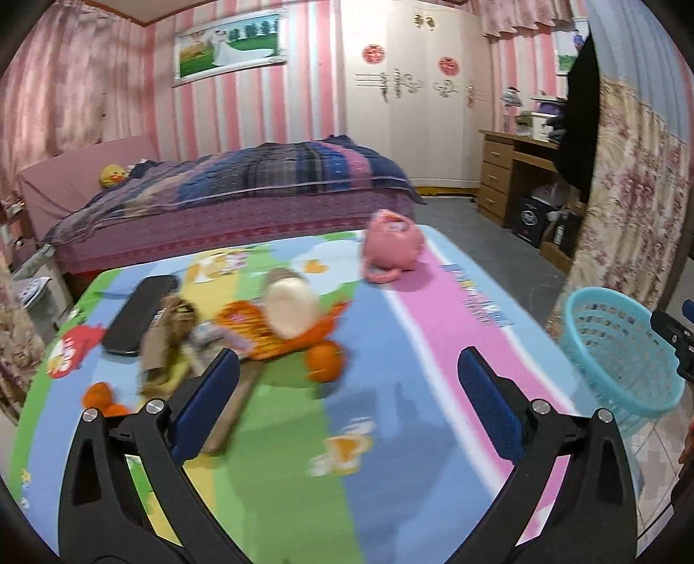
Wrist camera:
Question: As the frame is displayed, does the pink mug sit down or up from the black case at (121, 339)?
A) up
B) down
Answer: A)

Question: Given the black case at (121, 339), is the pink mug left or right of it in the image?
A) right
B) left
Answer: A)

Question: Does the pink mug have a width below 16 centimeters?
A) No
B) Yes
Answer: B)

